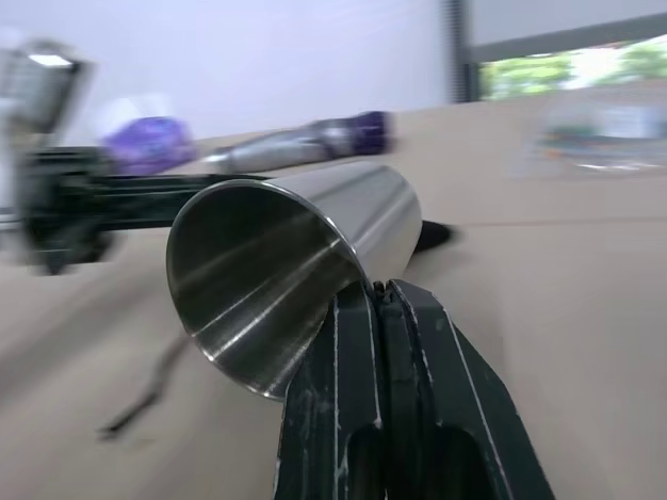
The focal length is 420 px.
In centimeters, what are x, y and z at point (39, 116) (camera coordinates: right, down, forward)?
(-14.5, -6.6, 20.4)

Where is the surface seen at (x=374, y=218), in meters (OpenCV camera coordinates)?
(0.011, -0.009, 0.115)

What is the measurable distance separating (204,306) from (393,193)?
0.071 meters

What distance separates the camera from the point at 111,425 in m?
0.192

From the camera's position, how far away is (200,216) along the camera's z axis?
0.118 meters

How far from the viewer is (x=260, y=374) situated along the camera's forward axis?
0.427 feet

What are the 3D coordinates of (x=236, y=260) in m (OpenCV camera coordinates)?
(-0.032, 0.004, 0.140)

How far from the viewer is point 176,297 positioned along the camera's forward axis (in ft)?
0.405

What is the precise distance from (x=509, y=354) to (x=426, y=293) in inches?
4.76

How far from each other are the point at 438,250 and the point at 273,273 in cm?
14.2

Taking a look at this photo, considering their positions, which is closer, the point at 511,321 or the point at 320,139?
the point at 511,321

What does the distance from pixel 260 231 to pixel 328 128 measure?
377mm

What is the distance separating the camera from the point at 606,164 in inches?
12.64

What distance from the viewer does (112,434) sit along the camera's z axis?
7.36 inches

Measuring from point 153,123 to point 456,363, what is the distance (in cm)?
64.2

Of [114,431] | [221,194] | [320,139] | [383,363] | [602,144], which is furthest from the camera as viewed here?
[320,139]

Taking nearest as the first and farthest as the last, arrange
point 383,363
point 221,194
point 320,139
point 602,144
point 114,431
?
point 383,363 → point 221,194 → point 114,431 → point 602,144 → point 320,139

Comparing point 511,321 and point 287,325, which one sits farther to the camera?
point 511,321

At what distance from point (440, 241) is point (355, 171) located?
0.499 ft

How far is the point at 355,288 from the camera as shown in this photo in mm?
87

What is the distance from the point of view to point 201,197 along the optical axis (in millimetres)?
108

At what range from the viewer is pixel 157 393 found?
20.3 cm

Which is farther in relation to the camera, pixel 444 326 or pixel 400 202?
pixel 400 202
